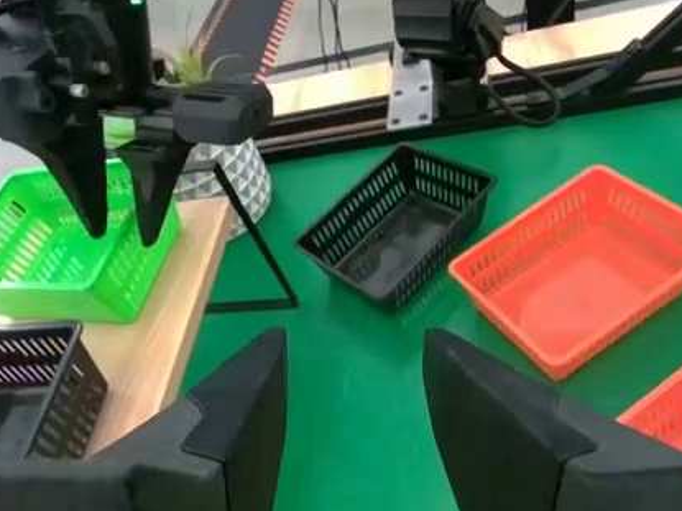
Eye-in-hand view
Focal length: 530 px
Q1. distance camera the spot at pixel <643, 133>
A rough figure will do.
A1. 52cm

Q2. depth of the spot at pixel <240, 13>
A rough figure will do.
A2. 295cm

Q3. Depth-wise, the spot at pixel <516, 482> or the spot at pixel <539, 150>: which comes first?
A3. the spot at pixel <516, 482>

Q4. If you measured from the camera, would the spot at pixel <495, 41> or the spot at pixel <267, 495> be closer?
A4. the spot at pixel <267, 495>

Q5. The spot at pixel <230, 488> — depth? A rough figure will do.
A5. 6cm

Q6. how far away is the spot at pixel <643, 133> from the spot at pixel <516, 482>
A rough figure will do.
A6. 54cm

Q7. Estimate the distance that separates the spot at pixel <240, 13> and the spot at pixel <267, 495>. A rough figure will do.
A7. 323cm

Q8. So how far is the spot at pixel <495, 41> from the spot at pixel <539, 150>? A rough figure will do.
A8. 11cm

